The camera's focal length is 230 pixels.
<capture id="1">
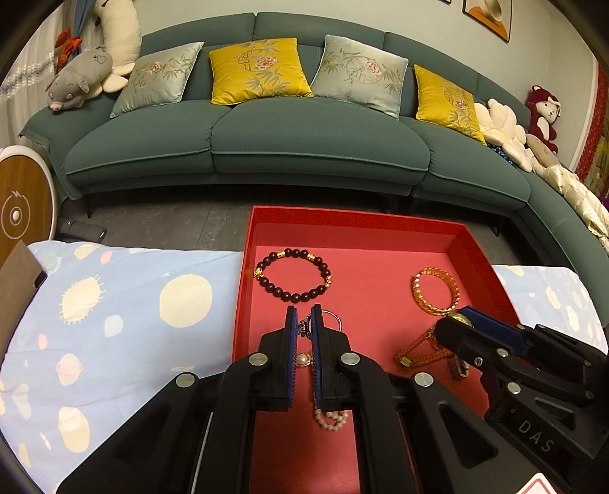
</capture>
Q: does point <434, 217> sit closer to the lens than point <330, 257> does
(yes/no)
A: no
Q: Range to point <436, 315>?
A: The picture puts point <436, 315> at a depth of 20.1 centimetres.
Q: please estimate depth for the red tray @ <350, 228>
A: The picture puts the red tray @ <350, 228> at a depth of 22.7 centimetres.
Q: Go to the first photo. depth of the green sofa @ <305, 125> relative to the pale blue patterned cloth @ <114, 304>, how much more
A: The green sofa @ <305, 125> is more remote from the camera than the pale blue patterned cloth @ <114, 304> by 45.8 centimetres.
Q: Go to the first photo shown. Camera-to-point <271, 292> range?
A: In camera coordinates, point <271, 292> has a depth of 20.0 centimetres.
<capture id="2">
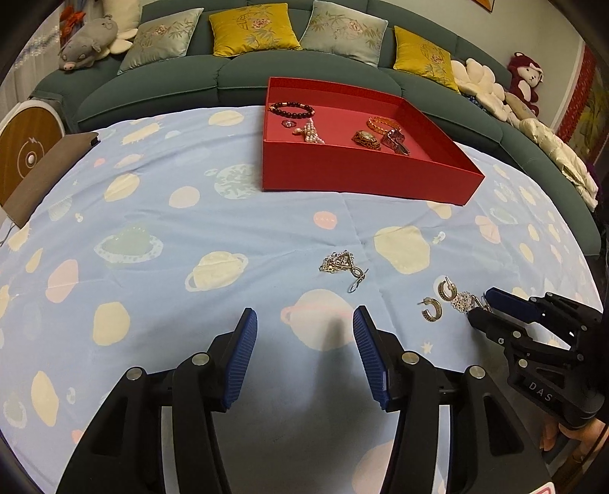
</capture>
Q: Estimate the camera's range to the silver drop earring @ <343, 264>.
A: The camera sees the silver drop earring @ <343, 264> at a depth of 16.7 centimetres.
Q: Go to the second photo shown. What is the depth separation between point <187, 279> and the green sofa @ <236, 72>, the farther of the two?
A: The green sofa @ <236, 72> sits deeper in the scene than point <187, 279>, by 47.5 centimetres.
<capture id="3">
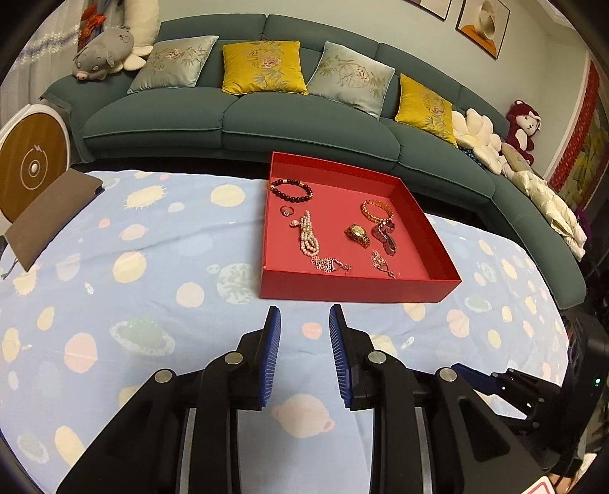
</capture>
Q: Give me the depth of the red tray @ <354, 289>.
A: From the lens, the red tray @ <354, 289> is about 23.1 centimetres away.
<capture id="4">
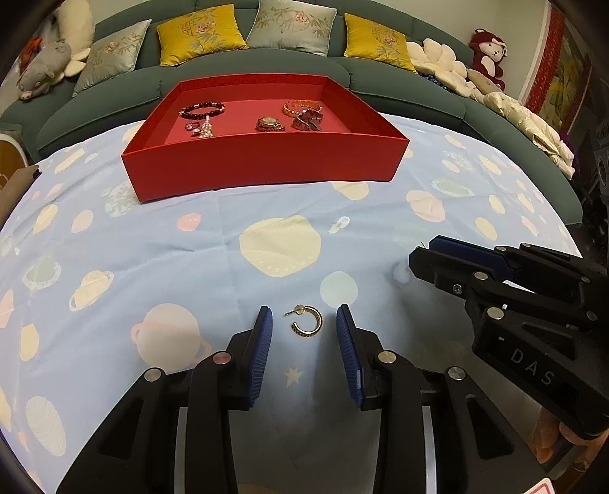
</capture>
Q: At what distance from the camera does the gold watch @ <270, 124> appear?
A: The gold watch @ <270, 124> lies at roughly 23.4 centimetres from the camera.
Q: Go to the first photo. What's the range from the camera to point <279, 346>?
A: Looking through the camera, point <279, 346> is about 8.9 centimetres away.
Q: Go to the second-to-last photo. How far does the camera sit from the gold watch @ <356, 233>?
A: The distance between the lens and the gold watch @ <356, 233> is 31.4 centimetres.
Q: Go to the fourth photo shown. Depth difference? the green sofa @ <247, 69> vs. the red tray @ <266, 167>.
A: From the camera, the green sofa @ <247, 69> is more distant than the red tray @ <266, 167> by 44.0 centimetres.
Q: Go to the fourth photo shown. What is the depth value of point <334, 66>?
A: In camera coordinates, point <334, 66> has a depth of 70.0 centimetres.
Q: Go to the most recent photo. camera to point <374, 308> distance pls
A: Point <374, 308> is at a depth of 13.7 centimetres.
